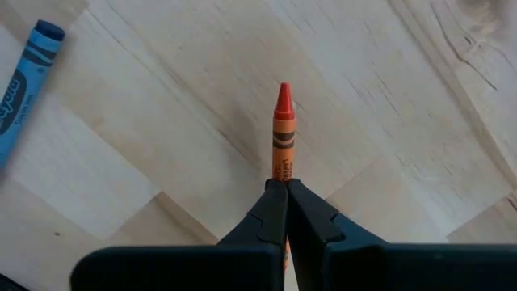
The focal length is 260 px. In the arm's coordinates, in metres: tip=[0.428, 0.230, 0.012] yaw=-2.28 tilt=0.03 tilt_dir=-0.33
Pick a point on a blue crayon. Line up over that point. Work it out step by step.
Blue crayon: pixel (23, 81)
Going straight down, the gripper lands at: (286, 176)
Gap right in the picture: about -0.099 m
Gap up in the picture: about 0.044 m
Picture right, in the arm's axes = (cos(yaw), sin(yaw)) = (cos(-2.28), sin(-2.28)) = (-0.651, -0.759)
Picture up, in the arm's axes = (-sin(yaw), cos(yaw)) = (0.759, -0.651)
Move = gap right * picture right + gap up * picture up = -0.099 * (-0.651, -0.759) + 0.044 * (0.759, -0.651) = (0.098, 0.046) m
Target = tip + move = (0.428, 0.230) + (0.098, 0.046) = (0.526, 0.276) m
Length of the move = sqrt(0.098^2 + 0.046^2) = 0.108 m
Lined up before the move (within 0.02 m)? 0.108 >= 0.02, so no
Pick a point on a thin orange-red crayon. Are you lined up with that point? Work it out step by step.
Thin orange-red crayon: pixel (283, 130)
Going straight down, the gripper lands at: (286, 176)
Gap right in the picture: about -0.003 m
Gap up in the picture: about 0.028 m
Picture right, in the arm's axes = (cos(yaw), sin(yaw)) = (cos(-2.28), sin(-2.28)) = (-0.651, -0.759)
Picture up, in the arm's axes = (-sin(yaw), cos(yaw)) = (0.759, -0.651)
Move = gap right * picture right + gap up * picture up = -0.003 * (-0.651, -0.759) + 0.028 * (0.759, -0.651) = (0.023, -0.016) m
Target = tip + move = (0.428, 0.230) + (0.023, -0.016) = (0.451, 0.214) m
Length of the move = sqrt(0.023^2 + (-0.016)^2) = 0.028 m
Lined up (within 0.02 m)? 0.028 >= 0.02, so no
